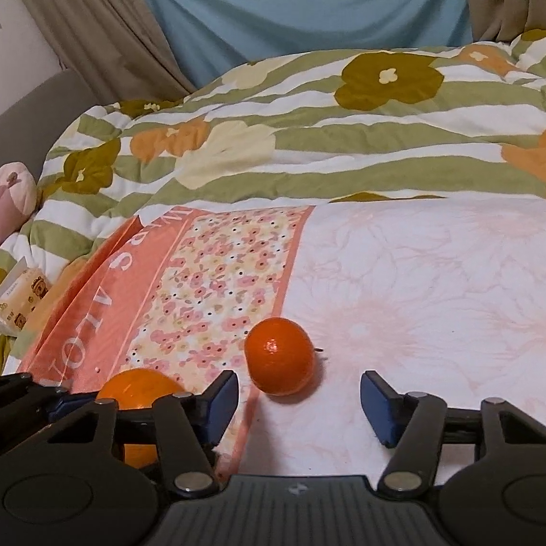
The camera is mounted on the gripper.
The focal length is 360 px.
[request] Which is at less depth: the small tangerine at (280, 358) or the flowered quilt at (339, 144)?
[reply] the small tangerine
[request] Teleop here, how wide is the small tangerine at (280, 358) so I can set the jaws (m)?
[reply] 0.033 m
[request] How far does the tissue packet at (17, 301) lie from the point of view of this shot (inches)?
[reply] 22.0 in
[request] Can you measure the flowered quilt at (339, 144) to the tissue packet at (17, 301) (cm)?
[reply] 71.2 cm
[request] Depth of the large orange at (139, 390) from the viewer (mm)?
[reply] 141 mm
